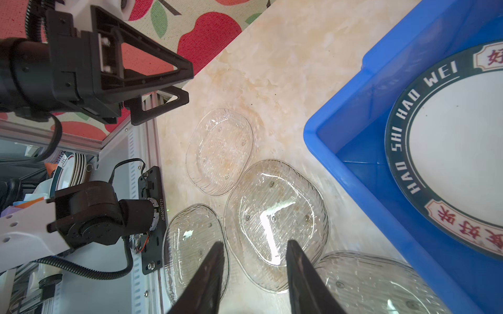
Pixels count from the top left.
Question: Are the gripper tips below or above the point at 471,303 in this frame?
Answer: above

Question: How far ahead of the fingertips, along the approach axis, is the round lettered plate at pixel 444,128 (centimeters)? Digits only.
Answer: 10.0

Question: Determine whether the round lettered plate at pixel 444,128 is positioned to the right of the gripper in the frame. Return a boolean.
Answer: true

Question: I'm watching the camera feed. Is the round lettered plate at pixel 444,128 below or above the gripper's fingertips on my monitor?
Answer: above

